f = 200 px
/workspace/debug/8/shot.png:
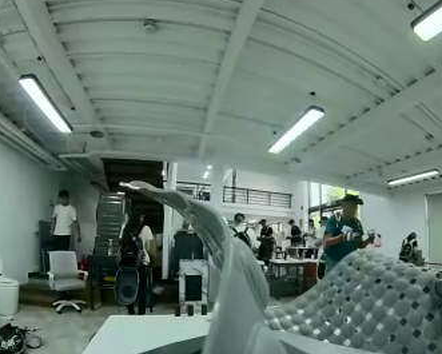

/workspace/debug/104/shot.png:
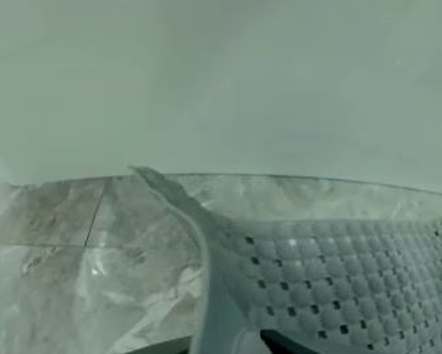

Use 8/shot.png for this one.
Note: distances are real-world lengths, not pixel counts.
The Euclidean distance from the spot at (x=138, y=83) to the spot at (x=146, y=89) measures 13 cm.
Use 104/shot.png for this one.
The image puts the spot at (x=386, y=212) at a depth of 26 cm.
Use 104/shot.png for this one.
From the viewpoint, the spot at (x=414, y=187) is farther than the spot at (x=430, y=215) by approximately 5 cm.
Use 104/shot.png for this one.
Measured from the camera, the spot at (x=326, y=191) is 28 cm away.
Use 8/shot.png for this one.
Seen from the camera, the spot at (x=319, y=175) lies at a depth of 408 cm.
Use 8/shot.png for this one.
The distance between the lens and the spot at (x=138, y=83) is 220 cm.
